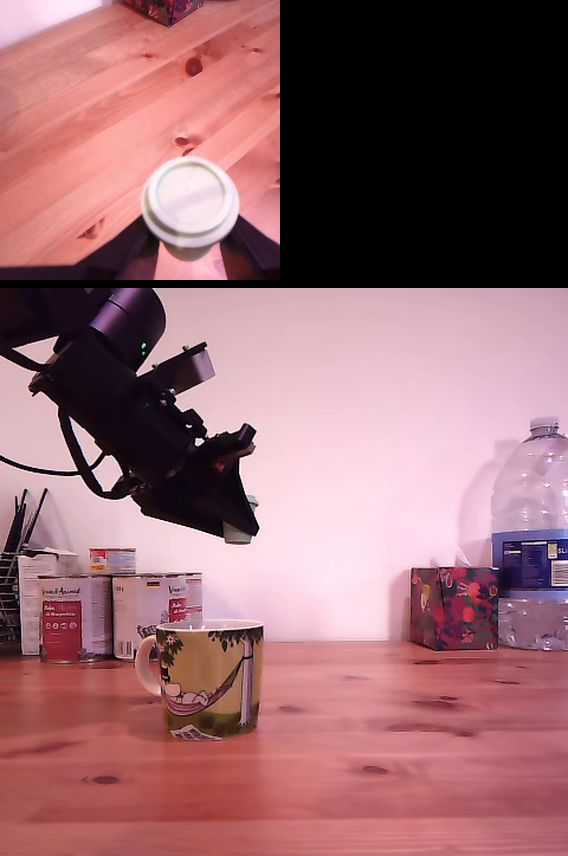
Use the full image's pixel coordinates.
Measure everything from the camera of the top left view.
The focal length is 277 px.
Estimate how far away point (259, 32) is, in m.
0.48
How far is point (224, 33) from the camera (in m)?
0.47
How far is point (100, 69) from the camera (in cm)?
41.3
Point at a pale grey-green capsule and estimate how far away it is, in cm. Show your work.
Pixel: (190, 201)
Edge pixels: (155, 235), (225, 172)
Size in the image = √((225 - 155)² + (235 - 172)²) = 94 px
Real size ≈ 3.2 cm
Depth = focal length × real size / size in the image = 277 × 3.2 / 94 = 9.4 cm
